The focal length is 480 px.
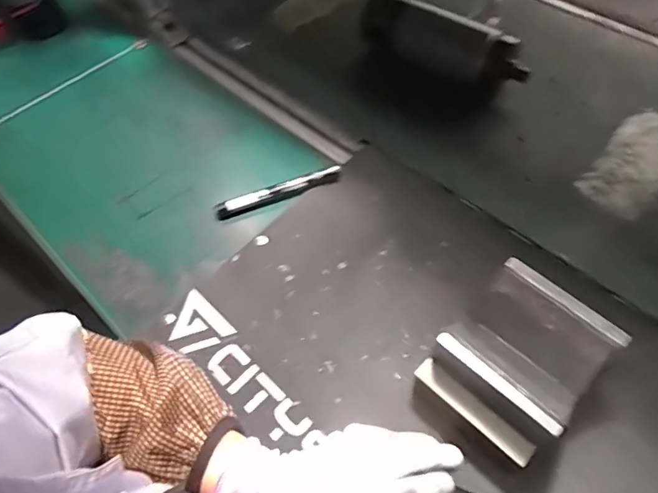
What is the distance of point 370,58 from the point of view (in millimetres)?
692

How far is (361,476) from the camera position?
341 mm

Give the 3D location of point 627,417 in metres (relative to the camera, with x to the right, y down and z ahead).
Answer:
(0.244, 0.140, 0.389)

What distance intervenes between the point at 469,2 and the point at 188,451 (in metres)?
0.723

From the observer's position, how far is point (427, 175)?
1.801 ft

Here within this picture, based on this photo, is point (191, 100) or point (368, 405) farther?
point (191, 100)

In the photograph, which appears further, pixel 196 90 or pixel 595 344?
pixel 196 90

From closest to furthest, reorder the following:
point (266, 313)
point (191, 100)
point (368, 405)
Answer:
point (368, 405), point (266, 313), point (191, 100)

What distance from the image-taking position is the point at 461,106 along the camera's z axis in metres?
0.597

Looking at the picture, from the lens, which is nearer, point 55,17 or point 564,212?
point 564,212

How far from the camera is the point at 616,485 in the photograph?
1.199 ft

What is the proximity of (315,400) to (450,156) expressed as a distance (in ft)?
1.033

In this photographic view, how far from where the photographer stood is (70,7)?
0.788 m

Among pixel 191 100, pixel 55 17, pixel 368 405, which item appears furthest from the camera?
pixel 55 17

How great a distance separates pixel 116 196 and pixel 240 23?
0.405m

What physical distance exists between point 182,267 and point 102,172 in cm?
20.0

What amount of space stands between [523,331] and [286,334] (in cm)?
21.3

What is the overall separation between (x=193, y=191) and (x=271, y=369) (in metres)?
0.245

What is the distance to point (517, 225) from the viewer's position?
0.506 m

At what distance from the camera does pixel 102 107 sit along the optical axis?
0.679 meters

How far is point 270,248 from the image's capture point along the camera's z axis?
51.8 centimetres

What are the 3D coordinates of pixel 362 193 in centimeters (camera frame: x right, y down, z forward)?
(3.8, -6.0, 54.5)

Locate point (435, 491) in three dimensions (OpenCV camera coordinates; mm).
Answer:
(65, 149, 292)
